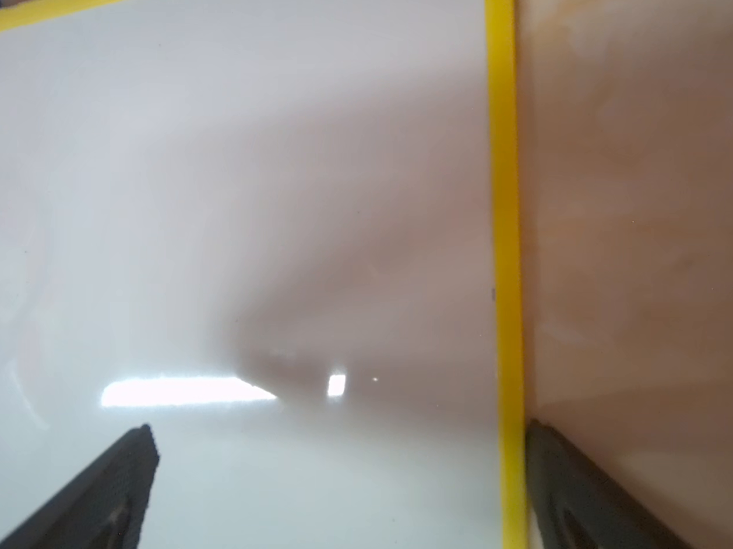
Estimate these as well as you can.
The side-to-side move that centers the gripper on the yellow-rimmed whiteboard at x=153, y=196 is 2.2 in to the left.
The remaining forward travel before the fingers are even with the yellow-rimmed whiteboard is 2.0 in.
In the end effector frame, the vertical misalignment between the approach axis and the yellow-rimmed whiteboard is 1.7 in up.
